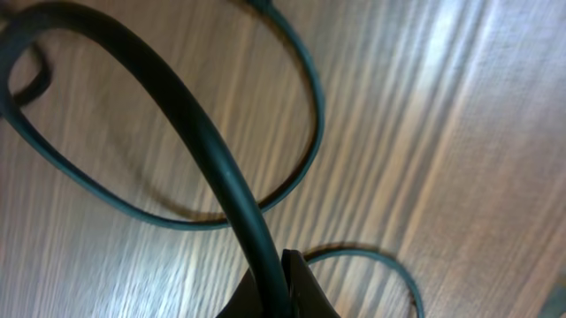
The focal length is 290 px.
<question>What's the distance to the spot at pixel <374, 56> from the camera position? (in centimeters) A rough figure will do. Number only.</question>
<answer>17</answer>
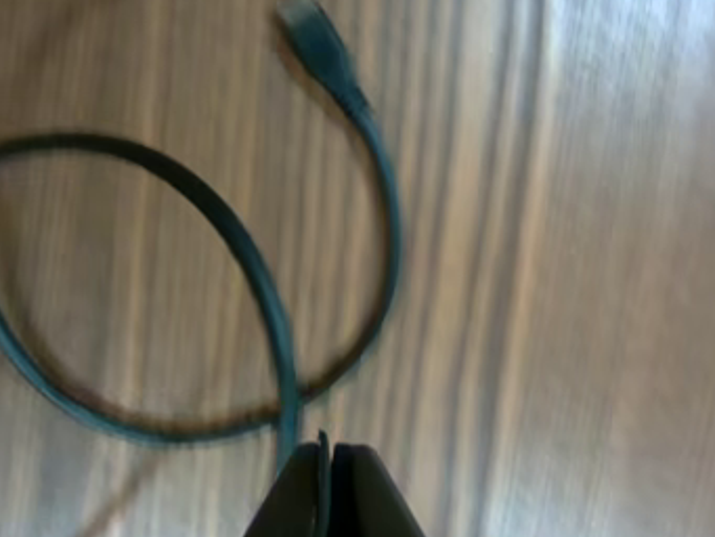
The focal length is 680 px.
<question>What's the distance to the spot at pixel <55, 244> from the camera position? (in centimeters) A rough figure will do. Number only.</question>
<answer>22</answer>
